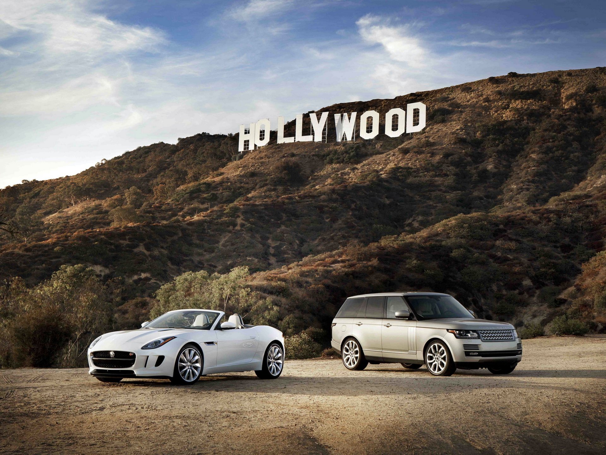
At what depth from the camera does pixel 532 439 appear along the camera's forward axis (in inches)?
264

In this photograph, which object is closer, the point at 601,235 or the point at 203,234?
the point at 601,235

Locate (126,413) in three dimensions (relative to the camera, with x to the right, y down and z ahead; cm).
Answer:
(-233, 245, 762)

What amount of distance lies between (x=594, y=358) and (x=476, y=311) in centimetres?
2264

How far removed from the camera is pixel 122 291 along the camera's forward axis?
4456 cm

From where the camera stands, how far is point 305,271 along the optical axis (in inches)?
1581

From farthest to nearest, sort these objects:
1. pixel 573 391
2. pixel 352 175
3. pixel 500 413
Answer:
pixel 352 175
pixel 573 391
pixel 500 413

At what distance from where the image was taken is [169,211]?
2707 inches

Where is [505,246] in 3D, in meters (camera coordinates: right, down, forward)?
(16.18, 1.50, 46.09)

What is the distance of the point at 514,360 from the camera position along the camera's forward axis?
12.8m

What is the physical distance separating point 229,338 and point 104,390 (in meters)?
2.55

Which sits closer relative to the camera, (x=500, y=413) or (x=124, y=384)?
(x=500, y=413)

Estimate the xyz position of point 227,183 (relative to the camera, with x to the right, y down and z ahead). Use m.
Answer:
(-10.31, -5.94, 78.50)

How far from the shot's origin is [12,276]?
4394 centimetres

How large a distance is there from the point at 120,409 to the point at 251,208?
2242 inches

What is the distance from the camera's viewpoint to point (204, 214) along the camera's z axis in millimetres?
63500

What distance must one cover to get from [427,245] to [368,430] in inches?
1592

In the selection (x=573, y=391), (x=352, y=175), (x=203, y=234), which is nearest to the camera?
(x=573, y=391)

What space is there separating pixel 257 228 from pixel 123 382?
161 feet

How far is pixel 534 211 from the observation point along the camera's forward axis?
52.6 meters

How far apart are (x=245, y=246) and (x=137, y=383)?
45.3 metres

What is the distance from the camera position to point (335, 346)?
1505cm
